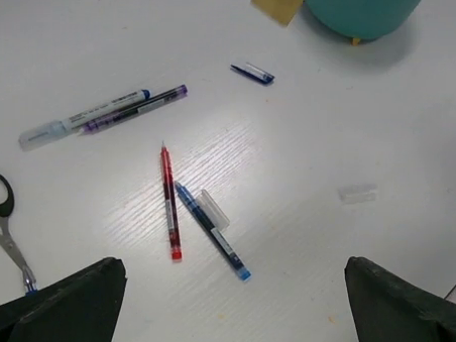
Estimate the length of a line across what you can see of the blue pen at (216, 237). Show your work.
Physical size ~ 11.7 cm
Endpoints: (175, 182), (247, 278)
Size in pixels = sqrt((247 - 175)**2 + (278 - 182)**2) = 120 px
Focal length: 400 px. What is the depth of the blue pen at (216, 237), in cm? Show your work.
Distance = focal length * physical size / size in pixels = 400 * 11.7 / 120 = 39.0 cm
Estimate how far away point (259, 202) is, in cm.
40.4
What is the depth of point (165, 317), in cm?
35.4
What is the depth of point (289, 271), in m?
0.387
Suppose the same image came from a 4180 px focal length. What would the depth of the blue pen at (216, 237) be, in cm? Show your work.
Distance = focal length * physical size / size in pixels = 4180 * 11.7 / 120 = 407.6 cm
